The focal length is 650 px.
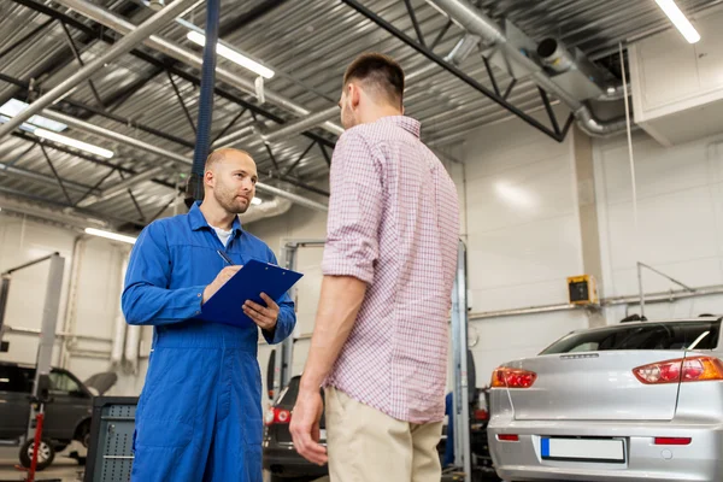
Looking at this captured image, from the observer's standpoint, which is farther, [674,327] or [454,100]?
[454,100]

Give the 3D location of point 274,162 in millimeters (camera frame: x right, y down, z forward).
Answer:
(-1486, -1342, 11008)

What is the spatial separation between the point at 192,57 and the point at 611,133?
5.66m

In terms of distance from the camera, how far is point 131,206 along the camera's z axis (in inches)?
592

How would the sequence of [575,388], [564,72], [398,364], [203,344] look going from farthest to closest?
[564,72] > [575,388] > [203,344] > [398,364]

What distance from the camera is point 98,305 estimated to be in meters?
15.9

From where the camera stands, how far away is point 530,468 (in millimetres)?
3717

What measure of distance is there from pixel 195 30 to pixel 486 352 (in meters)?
6.35

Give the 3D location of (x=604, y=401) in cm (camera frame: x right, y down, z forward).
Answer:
(133, 88, 353)

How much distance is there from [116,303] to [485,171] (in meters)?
10.3

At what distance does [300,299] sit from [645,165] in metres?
6.76

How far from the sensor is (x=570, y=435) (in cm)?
359

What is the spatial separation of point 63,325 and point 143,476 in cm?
1481

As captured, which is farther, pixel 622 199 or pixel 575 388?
pixel 622 199

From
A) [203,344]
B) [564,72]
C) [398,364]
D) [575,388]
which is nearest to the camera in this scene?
[398,364]

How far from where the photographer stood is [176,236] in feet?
7.20

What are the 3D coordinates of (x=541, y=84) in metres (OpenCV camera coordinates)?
(2.21, -1.91, 7.94)

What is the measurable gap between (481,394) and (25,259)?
1074 centimetres

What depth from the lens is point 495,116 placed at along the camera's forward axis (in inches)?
412

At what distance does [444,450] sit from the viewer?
23.2 ft

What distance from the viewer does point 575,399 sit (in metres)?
3.65

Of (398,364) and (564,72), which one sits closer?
(398,364)

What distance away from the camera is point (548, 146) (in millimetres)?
9961
